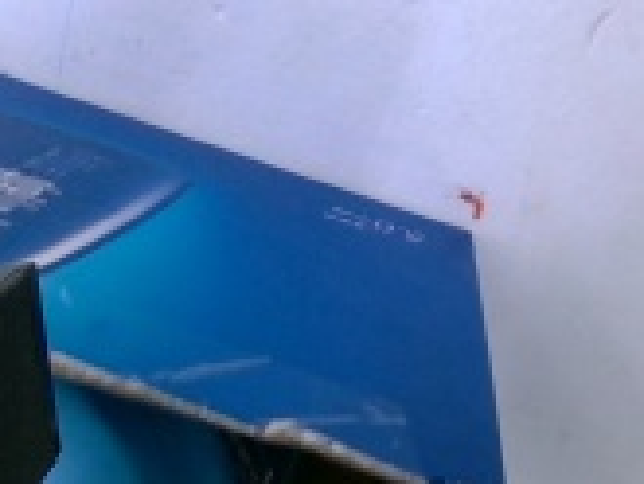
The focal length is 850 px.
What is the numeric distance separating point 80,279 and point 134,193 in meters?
0.059

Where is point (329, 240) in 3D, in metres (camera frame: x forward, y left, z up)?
(0.244, -0.002, 0.000)

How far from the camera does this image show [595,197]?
0.292 meters

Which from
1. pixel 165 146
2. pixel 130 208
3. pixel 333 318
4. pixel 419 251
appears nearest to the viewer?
pixel 333 318

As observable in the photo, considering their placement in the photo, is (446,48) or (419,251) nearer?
(419,251)

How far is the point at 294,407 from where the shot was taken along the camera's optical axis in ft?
0.511

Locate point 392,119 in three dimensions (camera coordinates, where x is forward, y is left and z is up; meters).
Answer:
(0.292, -0.024, 0.042)

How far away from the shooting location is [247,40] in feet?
0.950

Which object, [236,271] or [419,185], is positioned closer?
[236,271]

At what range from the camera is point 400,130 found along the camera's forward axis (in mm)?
293

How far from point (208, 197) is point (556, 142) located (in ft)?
0.398

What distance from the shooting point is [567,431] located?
0.320m

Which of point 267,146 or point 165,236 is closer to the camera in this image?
point 165,236

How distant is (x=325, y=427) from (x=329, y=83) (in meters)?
0.164

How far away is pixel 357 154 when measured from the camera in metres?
0.297

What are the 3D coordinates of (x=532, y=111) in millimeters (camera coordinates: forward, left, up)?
(286, -71, 44)

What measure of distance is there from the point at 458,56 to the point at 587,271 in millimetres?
89

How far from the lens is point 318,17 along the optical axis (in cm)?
28.5

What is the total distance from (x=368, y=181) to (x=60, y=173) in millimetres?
111

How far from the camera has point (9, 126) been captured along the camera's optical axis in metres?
0.250

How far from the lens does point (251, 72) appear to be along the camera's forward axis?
29.2 centimetres

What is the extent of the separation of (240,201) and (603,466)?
0.182 meters

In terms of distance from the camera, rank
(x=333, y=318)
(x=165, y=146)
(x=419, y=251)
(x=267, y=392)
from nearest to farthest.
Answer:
(x=267, y=392), (x=333, y=318), (x=419, y=251), (x=165, y=146)
